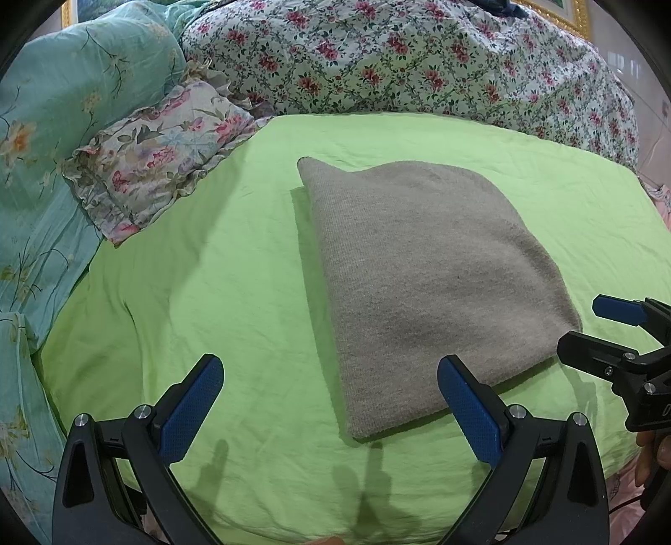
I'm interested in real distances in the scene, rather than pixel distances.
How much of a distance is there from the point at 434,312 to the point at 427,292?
1.6 centimetres

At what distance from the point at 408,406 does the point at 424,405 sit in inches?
0.44

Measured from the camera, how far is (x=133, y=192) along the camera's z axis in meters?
0.34

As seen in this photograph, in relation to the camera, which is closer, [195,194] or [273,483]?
[273,483]

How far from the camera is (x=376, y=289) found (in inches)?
7.25

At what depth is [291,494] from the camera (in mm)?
143

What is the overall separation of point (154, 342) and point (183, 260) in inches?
4.82

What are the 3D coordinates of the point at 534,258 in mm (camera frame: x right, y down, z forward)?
(196, -24, 195)

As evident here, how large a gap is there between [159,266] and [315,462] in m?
0.31

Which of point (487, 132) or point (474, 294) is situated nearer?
point (474, 294)

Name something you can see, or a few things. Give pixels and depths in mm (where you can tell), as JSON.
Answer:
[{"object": "frilled floral pillow", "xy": [164, 154], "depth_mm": 363}, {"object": "teal floral quilt", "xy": [55, 138]}, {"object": "red-flowered duvet", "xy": [411, 58]}, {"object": "light green sheet", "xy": [201, 268], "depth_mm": 292}, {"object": "grey-beige knit sweater", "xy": [424, 276], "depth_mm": 188}]

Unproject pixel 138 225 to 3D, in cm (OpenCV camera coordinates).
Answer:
(-34.7, -10.3, 36.5)

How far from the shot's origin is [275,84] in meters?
0.47

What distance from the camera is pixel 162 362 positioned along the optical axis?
0.692ft

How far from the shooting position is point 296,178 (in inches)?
15.10

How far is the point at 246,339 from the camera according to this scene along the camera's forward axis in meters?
0.23

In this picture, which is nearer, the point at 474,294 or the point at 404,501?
the point at 404,501

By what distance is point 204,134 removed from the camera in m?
0.41
